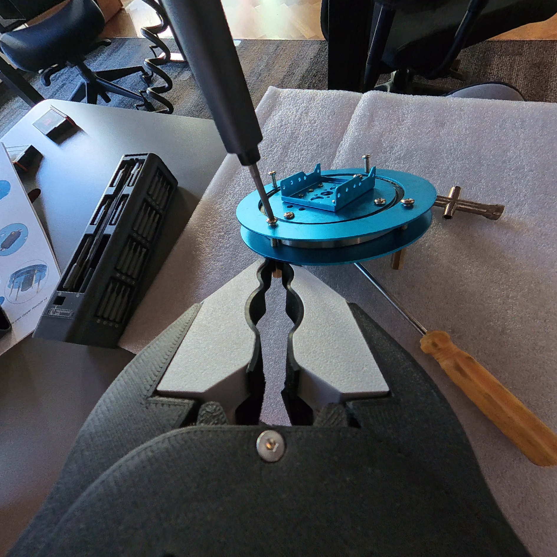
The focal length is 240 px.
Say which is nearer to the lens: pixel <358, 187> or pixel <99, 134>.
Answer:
pixel <358, 187>
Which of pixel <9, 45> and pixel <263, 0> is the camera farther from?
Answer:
pixel <263, 0>
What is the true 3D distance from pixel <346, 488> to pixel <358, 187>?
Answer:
about 0.127m
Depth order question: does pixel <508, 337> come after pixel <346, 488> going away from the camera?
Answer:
yes
